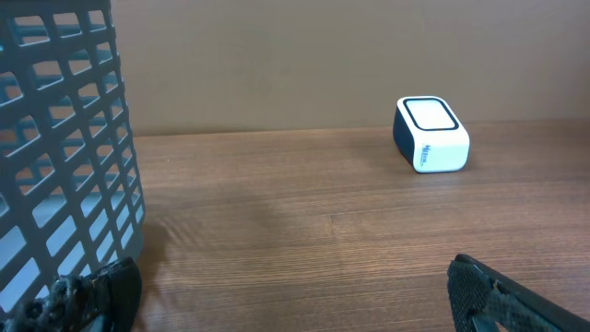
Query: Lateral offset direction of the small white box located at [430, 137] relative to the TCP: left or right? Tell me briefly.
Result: Right, that's it.
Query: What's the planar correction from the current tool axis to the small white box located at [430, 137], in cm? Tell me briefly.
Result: It's 20.1 cm to the right and 8.7 cm down.
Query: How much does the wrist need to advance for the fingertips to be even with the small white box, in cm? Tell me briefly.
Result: The small white box is 35.3 cm ahead.
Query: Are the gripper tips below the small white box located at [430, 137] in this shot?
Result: Yes.
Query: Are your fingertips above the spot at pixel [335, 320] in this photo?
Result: Yes.
